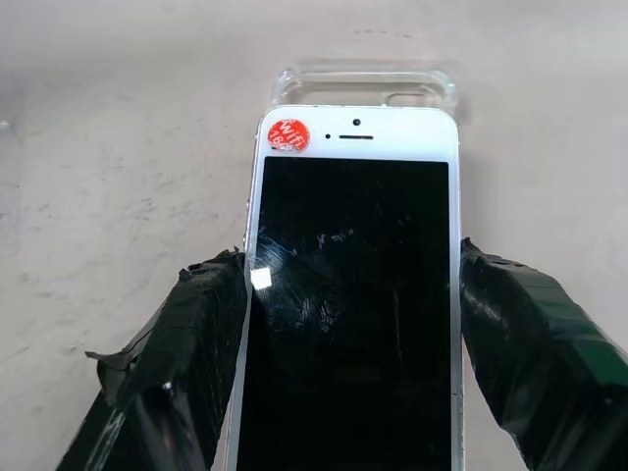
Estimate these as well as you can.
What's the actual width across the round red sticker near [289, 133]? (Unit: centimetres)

Roughly 1.1 cm.

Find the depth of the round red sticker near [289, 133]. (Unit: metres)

It's roughly 0.105 m from the lens.

